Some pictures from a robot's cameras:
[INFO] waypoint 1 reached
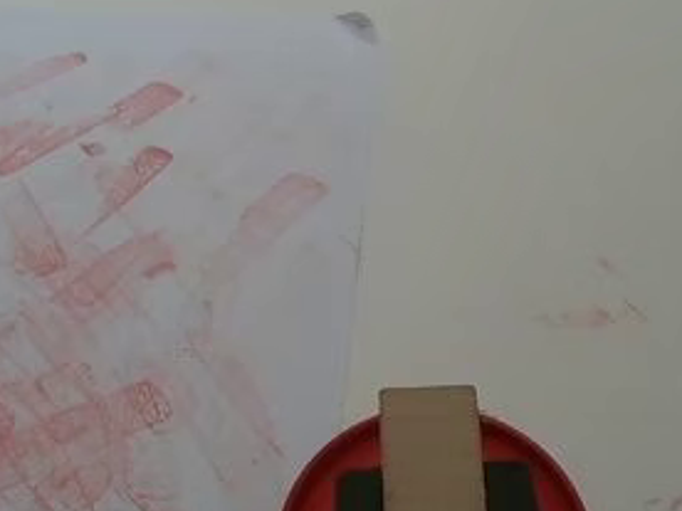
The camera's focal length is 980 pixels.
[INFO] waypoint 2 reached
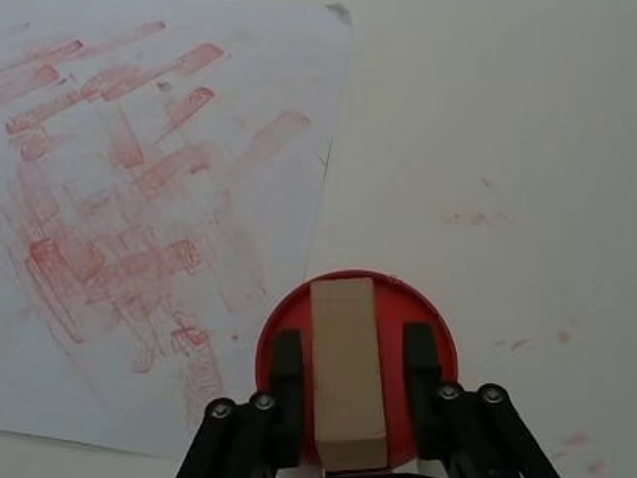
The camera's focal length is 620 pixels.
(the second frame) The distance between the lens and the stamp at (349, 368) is 16 cm.
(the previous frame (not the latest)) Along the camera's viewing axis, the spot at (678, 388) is 22 cm out.
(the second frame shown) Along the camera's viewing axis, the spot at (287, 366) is 16 cm out.
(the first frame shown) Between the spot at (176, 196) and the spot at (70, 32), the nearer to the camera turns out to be the spot at (176, 196).
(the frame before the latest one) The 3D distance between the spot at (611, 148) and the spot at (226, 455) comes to 14 cm.
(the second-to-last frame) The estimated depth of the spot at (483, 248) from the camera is 25 cm.
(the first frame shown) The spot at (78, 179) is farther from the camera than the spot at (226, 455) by 5 cm.
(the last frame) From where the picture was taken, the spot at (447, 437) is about 15 cm away.
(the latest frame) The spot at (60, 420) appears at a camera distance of 20 cm.
